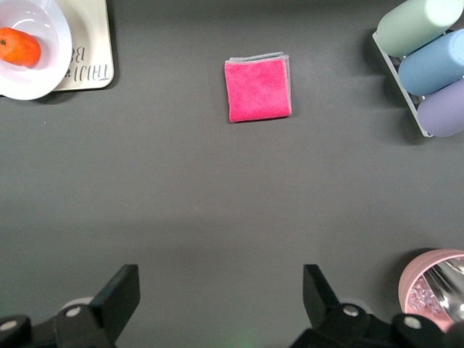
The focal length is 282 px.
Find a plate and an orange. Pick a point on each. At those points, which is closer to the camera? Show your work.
Plate: pixel (38, 81), depth ~ 59.2 cm
Orange: pixel (19, 46), depth ~ 52.9 cm
Comparison: 52.9 < 59.2
Closer to the camera: orange
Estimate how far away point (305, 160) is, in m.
0.567
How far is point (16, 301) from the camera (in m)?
0.680
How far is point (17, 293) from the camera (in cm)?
67.6
